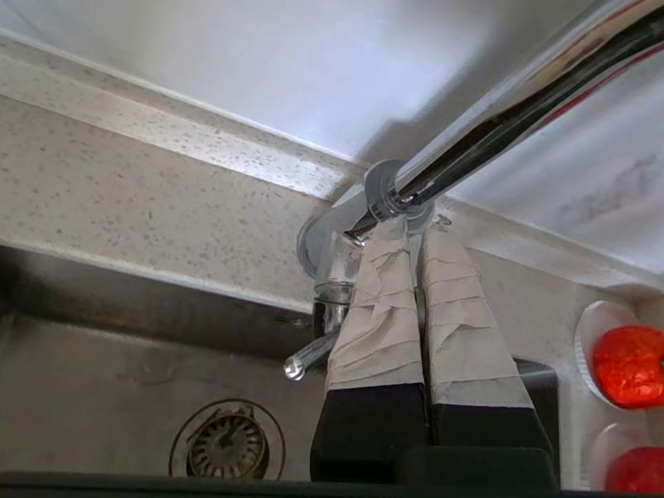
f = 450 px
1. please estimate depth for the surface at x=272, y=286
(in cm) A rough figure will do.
33
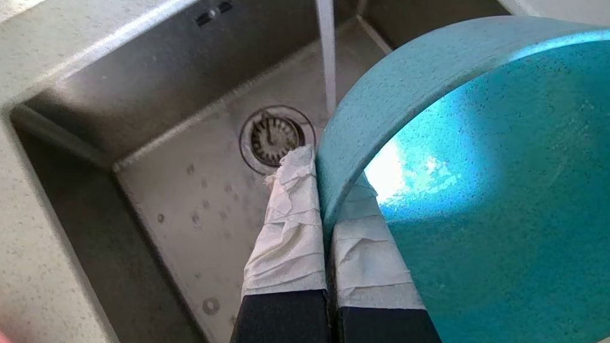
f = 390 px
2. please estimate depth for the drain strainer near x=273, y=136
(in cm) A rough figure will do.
58
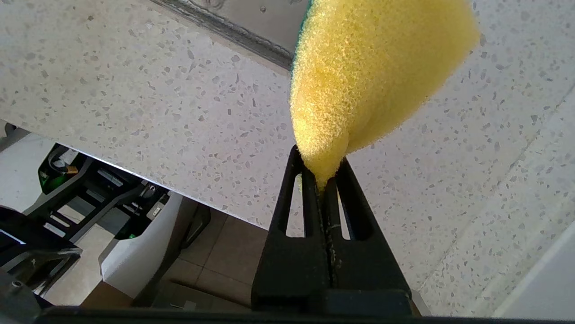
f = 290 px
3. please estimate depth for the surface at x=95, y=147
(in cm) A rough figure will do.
19
